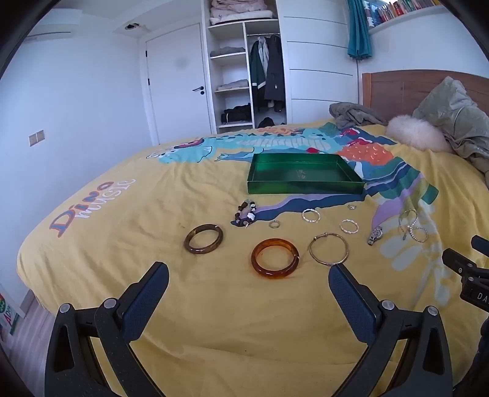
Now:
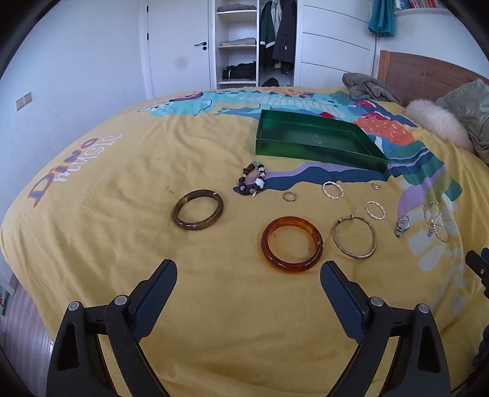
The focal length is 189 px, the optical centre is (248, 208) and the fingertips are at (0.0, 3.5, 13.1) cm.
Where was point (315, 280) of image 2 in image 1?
[293, 283]
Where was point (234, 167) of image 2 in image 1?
[231, 205]
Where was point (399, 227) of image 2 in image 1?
[372, 237]
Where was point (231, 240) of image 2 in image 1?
[228, 259]
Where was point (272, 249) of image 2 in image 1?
[259, 263]
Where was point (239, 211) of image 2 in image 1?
[234, 238]
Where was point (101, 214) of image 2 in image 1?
[126, 244]
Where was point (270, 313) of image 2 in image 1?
[257, 307]
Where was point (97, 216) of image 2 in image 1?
[123, 246]
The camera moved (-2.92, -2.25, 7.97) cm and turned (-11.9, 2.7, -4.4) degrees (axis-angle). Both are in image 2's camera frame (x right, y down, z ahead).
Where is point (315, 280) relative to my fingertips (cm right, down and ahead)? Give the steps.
Same point in image 1: (293, 283)
Lens distortion: too large to triangulate
Estimated depth ≈ 18.8 cm
Right of the camera ≈ 7.4 cm
Down from the camera ≈ 8.0 cm
Offset = (right, down, depth) − fingertips = (7.4, 8.0, 18.8) − (0.0, 3.5, 13.1) = (7.4, 4.5, 5.7) cm
Between the fingers? no
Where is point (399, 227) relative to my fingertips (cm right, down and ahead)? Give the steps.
Same point in image 1: (372, 237)
Lens distortion: too large to triangulate
Estimated depth ≈ 22.9 cm
Right of the camera ≈ 24.2 cm
Down from the camera ≈ 3.1 cm
Offset = (right, down, depth) − fingertips = (24.2, 3.1, 22.9) − (0.0, 3.5, 13.1) = (24.2, -0.4, 9.8) cm
Between the fingers? no
